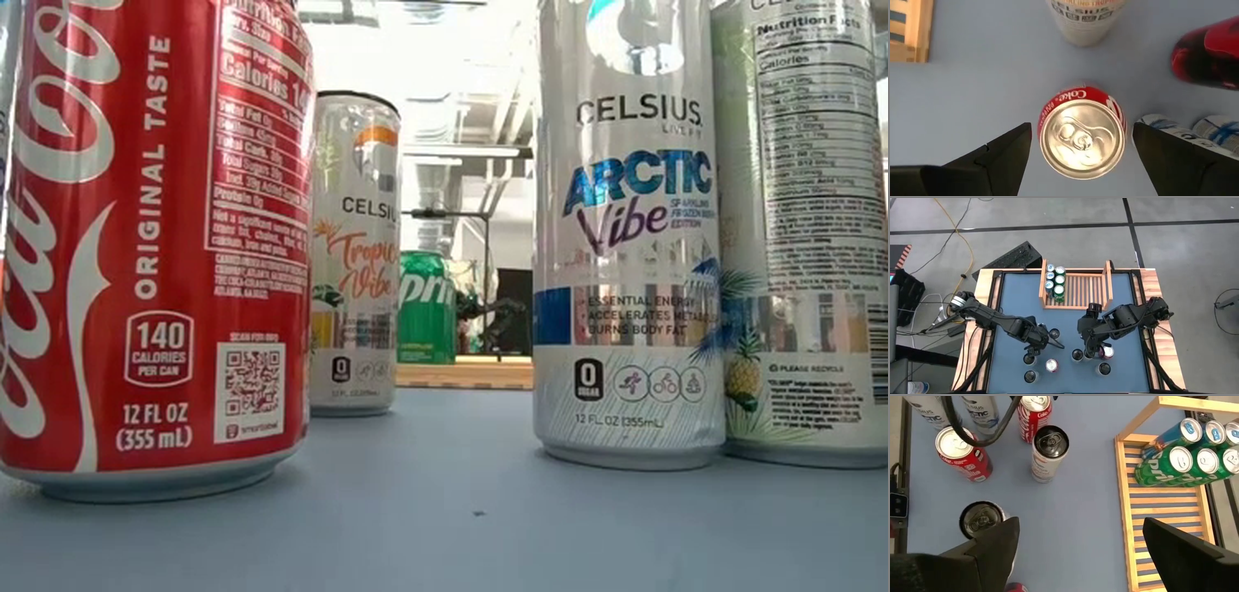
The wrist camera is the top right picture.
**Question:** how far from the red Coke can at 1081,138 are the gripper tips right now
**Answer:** 0.6 cm

